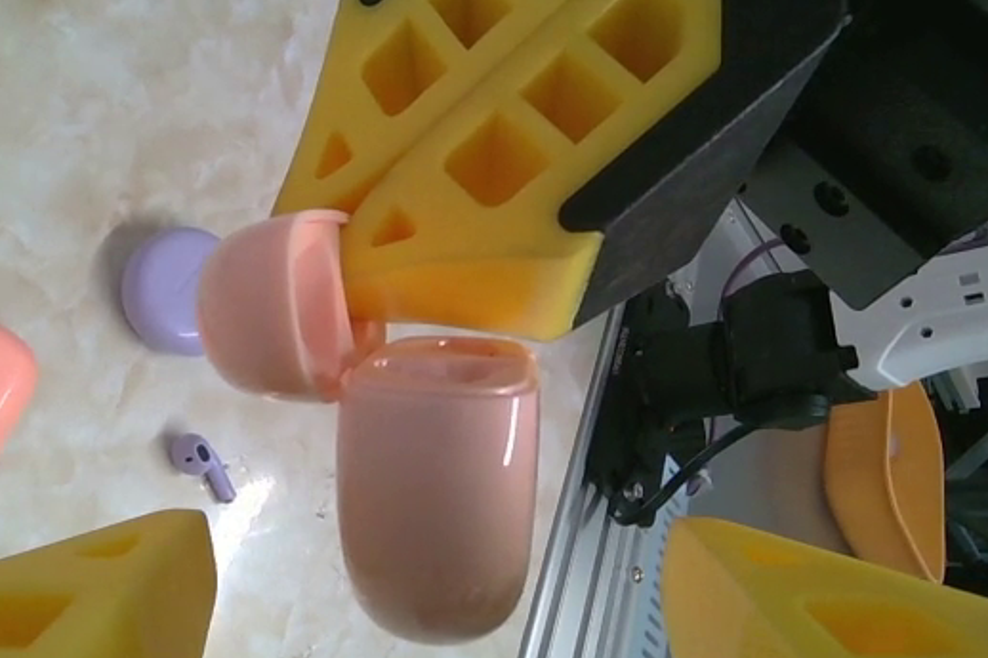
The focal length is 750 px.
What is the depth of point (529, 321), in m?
0.10
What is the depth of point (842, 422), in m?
0.75
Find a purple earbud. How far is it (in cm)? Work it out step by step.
Location: (201, 464)
Opposite edges: (173, 437), (233, 497)
Apparent span = √((233 − 173)² + (497 − 437)²) = 85 px
Actual span ≈ 3.3 cm
Distance from the camera = focal length × actual span / apparent span = 750 × 3.3 / 85 = 29.1 cm
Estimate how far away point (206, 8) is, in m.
0.34
